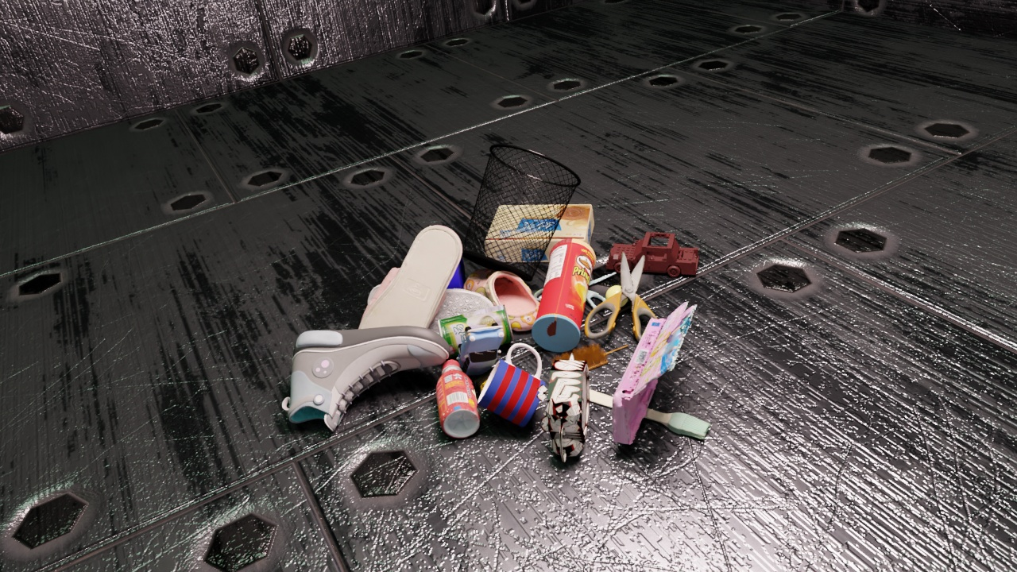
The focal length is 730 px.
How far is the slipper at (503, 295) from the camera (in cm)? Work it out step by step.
Opposite edges: (470, 274), (531, 328)
Actual size across the view ≈ 14.9 cm
Size in the image = √((531 - 470)² + (328 - 274)²) = 81 px
Depth = focal length × actual size / size in the image = 730 × 14.9 / 81 = 134.3 cm
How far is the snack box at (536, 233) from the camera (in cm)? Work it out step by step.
Opposite edges: (487, 234), (592, 232)
Actual size across the view ≈ 22.0 cm
Size in the image = √((592 - 487)² + (234 - 232)²) = 105 px
Depth = focal length × actual size / size in the image = 730 × 22.0 / 105 = 153.0 cm
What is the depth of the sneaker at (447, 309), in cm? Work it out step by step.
Opposite edges: (368, 299), (494, 305)
Actual size across the view ≈ 22.6 cm
Size in the image = √((494 - 368)² + (305 - 299)²) = 126 px
Depth = focal length × actual size / size in the image = 730 × 22.6 / 126 = 130.9 cm
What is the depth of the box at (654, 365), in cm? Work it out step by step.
Opposite edges: (682, 303), (616, 442)
Actual size across the view ≈ 22.4 cm
Size in the image = √((682 - 616)² + (442 - 303)²) = 154 px
Depth = focal length × actual size / size in the image = 730 × 22.4 / 154 = 106.2 cm
